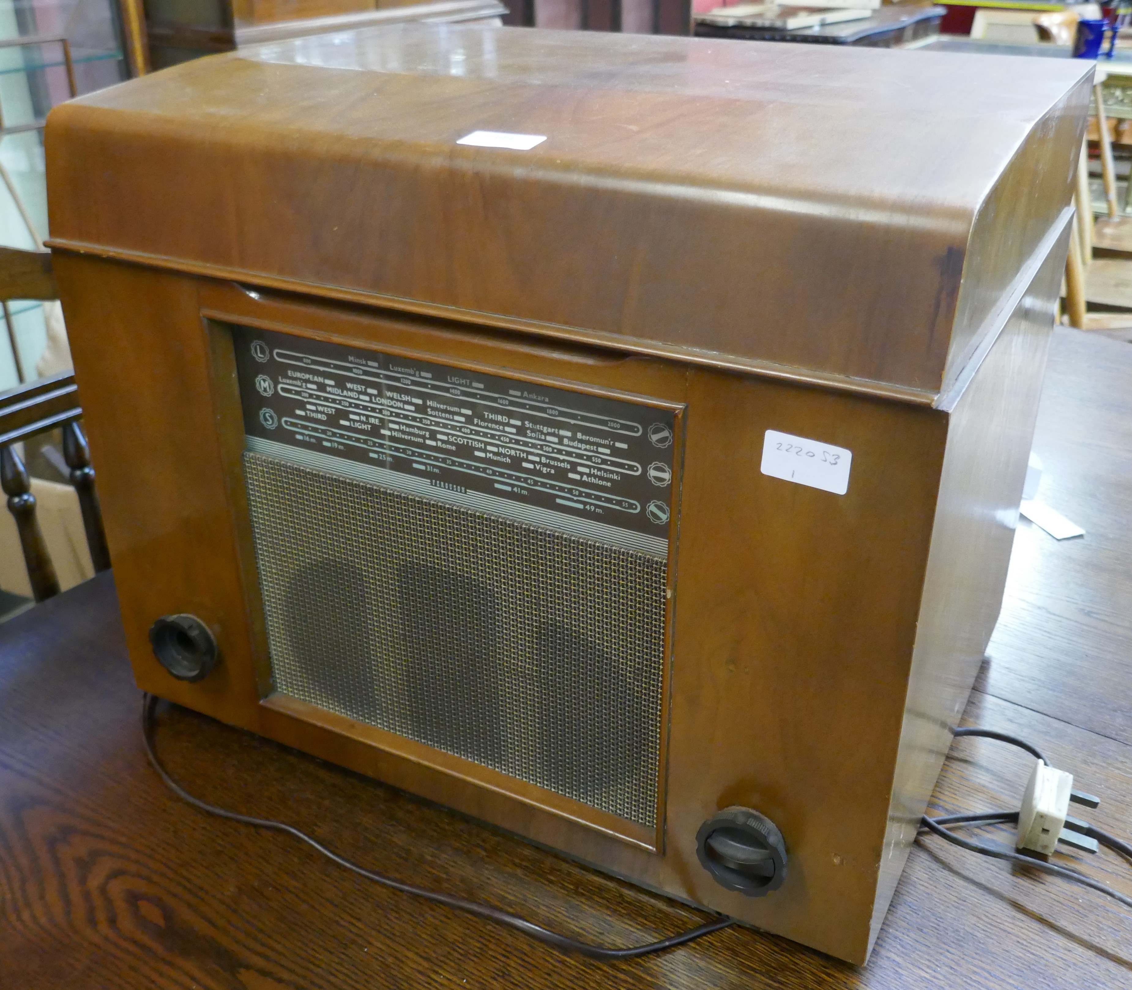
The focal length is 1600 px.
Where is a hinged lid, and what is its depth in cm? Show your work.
Position in the image: (610, 190)
Endpoints: (48, 158), (1062, 214)
Size in pixels = sqrt((1062 - 48)^2 + (214 - 158)^2) = 1016 px
Actual size ≈ 50.9 cm
Distance from the camera = focal length * actual size / size in pixels = 1600 * 50.9 / 1016 = 80.2 cm
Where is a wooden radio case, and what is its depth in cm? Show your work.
Position in the image: (577, 420)
Endpoints: (54, 262), (1005, 547)
Size in pixels = sqrt((1005 - 54)^2 + (547 - 262)^2) = 993 px
Actual size ≈ 52.1 cm
Distance from the camera = focal length * actual size / size in pixels = 1600 * 52.1 / 993 = 83.9 cm
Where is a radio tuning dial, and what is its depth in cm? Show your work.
Position in the image: (743, 851)
Endpoints: (706, 820), (781, 885)
Size in pixels = sqrt((781 - 706)^2 + (885 - 820)^2) = 99 px
Actual size ≈ 5.2 cm
Distance from the camera = focal length * actual size / size in pixels = 1600 * 5.2 / 99 = 84.0 cm
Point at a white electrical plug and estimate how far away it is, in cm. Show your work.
Position in the image: (1052, 813)
Endpoints: (1041, 761), (1055, 850)
Size in pixels = sqrt((1055 - 1041)^2 + (850 - 761)^2) = 90 px
Actual size ≈ 5.3 cm
Distance from the camera = focal length * actual size / size in pixels = 1600 * 5.3 / 90 = 94.2 cm
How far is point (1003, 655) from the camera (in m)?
1.11
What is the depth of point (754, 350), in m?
0.74
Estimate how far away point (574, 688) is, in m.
0.88
